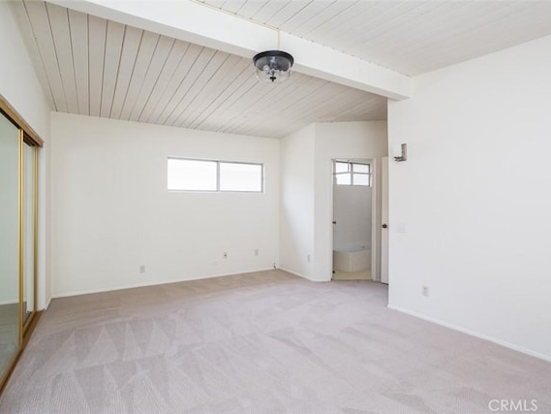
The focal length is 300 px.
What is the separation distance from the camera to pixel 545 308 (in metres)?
2.50

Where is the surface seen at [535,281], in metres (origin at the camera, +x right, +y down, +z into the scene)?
(2.16, 0.62, 2.55)

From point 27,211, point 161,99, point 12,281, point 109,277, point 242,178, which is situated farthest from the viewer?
point 242,178

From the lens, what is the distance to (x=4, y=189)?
2.19 m

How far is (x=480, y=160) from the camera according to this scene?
2.86m

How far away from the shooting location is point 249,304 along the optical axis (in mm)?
3736

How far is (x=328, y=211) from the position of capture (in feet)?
16.3

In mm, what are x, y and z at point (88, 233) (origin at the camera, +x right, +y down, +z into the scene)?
(-2669, 372, 4244)

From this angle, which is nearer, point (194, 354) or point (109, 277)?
point (194, 354)

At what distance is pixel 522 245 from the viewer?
262cm

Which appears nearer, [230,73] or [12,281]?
[12,281]

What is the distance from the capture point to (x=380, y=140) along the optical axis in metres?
4.83

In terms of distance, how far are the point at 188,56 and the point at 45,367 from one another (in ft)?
9.05

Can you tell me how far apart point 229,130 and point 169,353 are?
3.64 meters

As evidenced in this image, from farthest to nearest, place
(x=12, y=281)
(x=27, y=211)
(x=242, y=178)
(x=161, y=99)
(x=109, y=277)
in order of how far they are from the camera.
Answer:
(x=242, y=178) > (x=109, y=277) > (x=161, y=99) > (x=27, y=211) > (x=12, y=281)

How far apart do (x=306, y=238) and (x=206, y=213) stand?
175cm

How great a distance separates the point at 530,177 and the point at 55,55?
4.18 metres

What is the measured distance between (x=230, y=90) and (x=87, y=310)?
3.04 metres

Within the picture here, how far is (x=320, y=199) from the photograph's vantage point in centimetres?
492

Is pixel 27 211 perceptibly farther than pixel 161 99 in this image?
No

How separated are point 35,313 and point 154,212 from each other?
1.94m

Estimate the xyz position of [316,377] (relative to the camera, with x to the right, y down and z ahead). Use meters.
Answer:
(0.29, 1.23, 2.18)

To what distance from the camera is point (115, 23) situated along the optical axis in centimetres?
217
